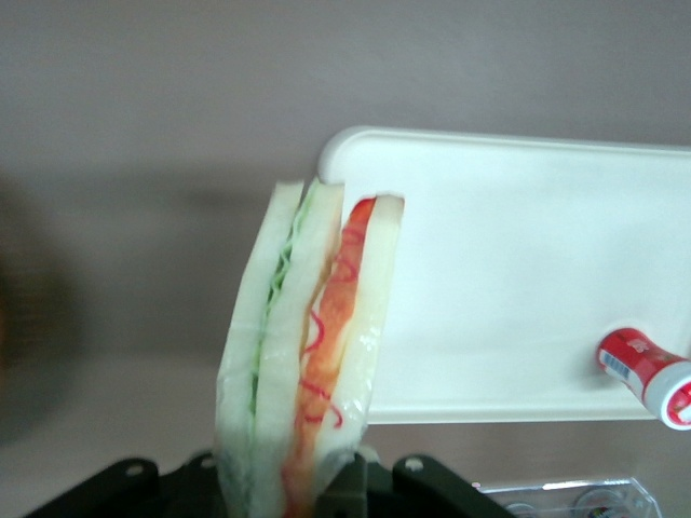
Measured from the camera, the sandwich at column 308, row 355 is 11.5 cm away.
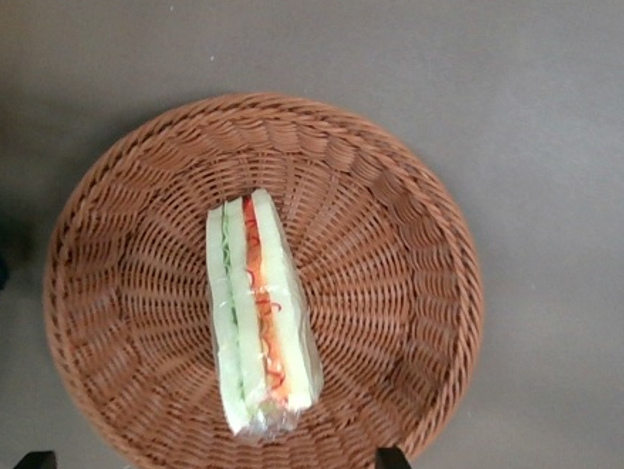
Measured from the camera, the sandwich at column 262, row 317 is 32.1 cm away.
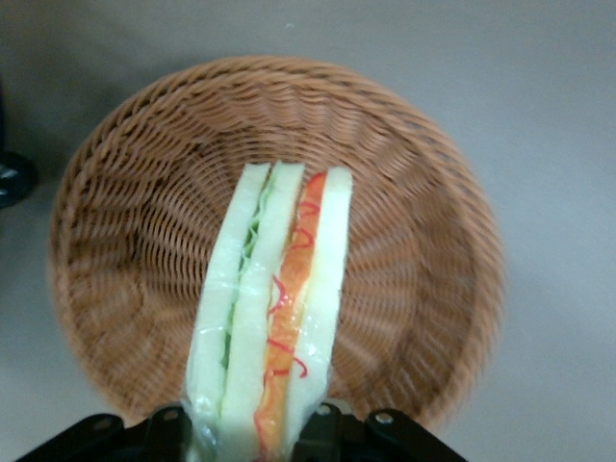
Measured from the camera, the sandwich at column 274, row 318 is 11.2 cm away.
